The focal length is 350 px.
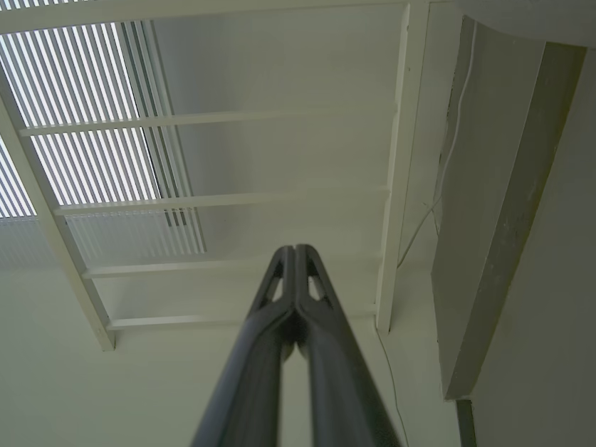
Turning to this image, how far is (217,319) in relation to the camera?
3.354 ft

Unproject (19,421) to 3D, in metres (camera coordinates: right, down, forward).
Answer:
(-0.840, 0.597, 0.963)

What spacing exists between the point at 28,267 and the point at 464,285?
1.384m

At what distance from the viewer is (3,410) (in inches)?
38.32

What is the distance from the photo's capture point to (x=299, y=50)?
863 millimetres

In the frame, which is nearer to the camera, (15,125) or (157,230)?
(15,125)

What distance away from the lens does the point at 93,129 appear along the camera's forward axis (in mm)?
728

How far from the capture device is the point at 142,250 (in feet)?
3.553

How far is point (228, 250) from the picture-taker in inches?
44.62

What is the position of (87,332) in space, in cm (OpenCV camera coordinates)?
(-67.4, 35.2, 106.4)

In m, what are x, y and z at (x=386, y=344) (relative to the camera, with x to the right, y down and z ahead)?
(0.262, 0.362, 1.030)

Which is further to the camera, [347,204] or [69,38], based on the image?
[347,204]

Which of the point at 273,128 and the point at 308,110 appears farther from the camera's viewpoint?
the point at 273,128

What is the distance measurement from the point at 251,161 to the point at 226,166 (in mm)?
74

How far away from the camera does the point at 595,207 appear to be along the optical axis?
55.3cm

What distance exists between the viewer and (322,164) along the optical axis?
1016 millimetres

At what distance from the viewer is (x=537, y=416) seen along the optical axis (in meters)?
0.714

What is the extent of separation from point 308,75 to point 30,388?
1.240 metres

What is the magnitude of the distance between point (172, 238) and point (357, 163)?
24.23 inches

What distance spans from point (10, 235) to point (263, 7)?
3.671ft

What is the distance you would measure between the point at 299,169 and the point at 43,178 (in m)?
0.644
